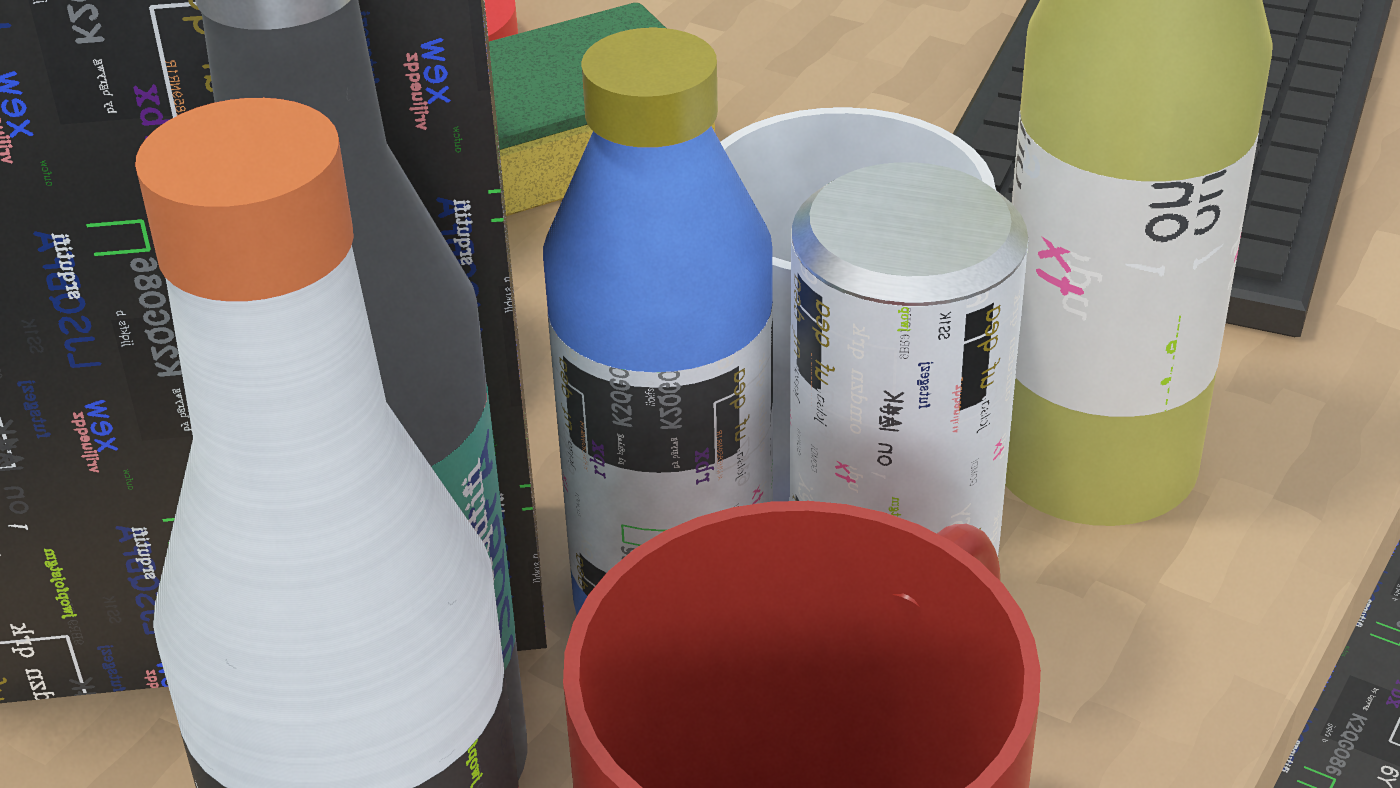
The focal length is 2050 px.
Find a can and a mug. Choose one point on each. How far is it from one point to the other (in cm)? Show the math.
Can: pixel (906, 344), depth: about 44.8 cm
Mug: pixel (803, 657), depth: about 44.4 cm
Gap across the image: about 7.2 cm
Depth gap = 44.8 - 44.4 = 0.4 cm
Straight-line distance = sqrt(gap across the image^2 + depth gap^2) = sqrt(7.2^2 + 0.4^2) = 7.2 cm
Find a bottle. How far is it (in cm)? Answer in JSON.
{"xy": [305, 491], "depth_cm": 32.8}
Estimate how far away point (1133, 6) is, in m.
0.481
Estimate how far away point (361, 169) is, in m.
0.394
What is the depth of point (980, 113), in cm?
71.7
